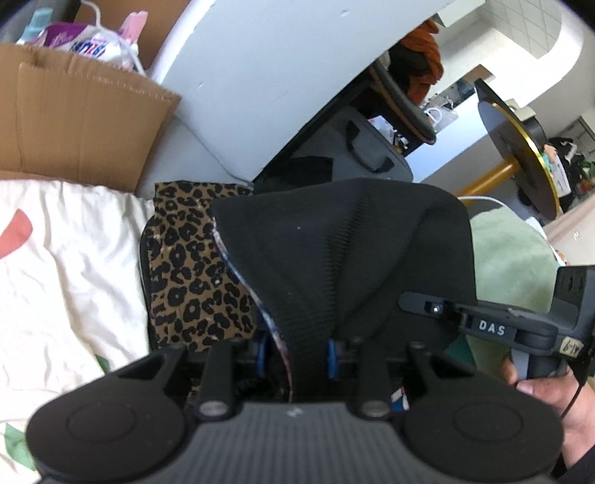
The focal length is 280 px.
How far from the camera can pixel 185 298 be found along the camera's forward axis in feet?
1.015

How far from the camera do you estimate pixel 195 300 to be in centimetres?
31.4

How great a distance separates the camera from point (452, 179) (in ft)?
5.983

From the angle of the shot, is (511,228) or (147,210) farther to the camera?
(147,210)

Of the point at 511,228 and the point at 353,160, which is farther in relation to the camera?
the point at 353,160

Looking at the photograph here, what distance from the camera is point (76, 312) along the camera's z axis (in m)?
0.257

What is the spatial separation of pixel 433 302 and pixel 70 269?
42.2 cm

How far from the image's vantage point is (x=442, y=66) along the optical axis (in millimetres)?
712

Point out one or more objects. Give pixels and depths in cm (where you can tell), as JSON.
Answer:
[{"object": "cream printed sheet", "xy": [63, 268], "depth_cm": 26.7}, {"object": "cardboard box", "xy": [74, 127]}, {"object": "leopard-print garment", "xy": [193, 276], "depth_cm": 32.4}, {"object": "grey bag", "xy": [357, 160], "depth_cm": 68.3}, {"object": "black knit garment", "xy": [346, 261]}]

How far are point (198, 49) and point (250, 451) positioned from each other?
1.229ft

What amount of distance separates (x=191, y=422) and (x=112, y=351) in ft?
0.992

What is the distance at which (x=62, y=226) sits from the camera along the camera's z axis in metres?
0.279

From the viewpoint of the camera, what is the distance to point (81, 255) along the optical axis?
0.953 feet

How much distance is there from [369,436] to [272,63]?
39.2 cm

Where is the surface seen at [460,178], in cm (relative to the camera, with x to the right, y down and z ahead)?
(129.4, -64.1, 181.0)

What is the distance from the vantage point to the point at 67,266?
272mm

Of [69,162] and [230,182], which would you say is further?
[230,182]

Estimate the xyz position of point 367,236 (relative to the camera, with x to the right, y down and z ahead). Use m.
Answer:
(0.044, -0.015, 0.166)
